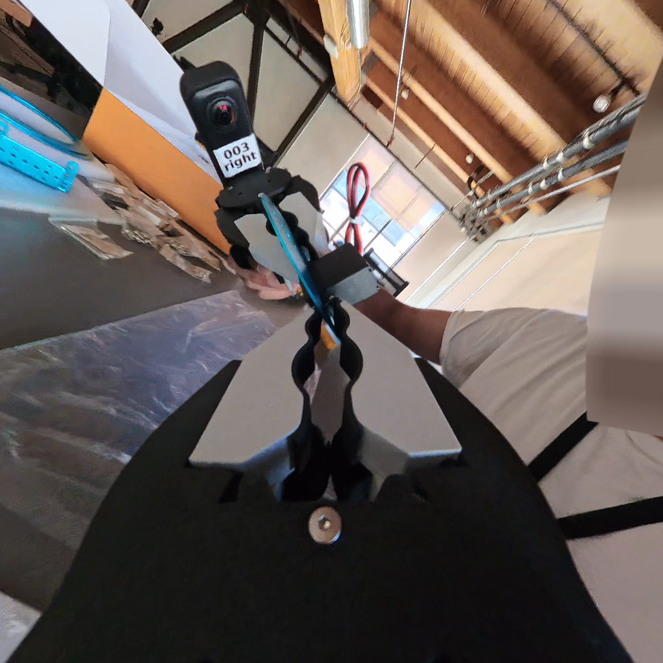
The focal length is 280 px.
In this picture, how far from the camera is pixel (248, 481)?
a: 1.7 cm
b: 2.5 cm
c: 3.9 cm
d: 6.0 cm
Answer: d
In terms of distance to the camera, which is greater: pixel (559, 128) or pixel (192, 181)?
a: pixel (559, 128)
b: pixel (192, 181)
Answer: a
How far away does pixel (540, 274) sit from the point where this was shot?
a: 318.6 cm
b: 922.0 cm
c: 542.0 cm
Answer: a
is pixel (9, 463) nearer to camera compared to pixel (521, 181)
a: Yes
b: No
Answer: a
